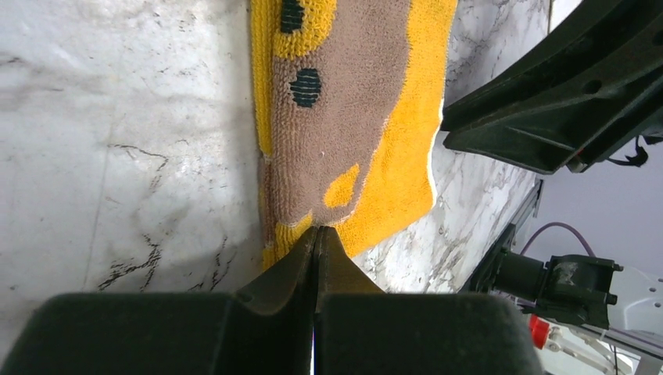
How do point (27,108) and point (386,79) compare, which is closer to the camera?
point (27,108)
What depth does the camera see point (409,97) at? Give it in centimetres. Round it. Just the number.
17
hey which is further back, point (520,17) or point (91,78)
point (520,17)
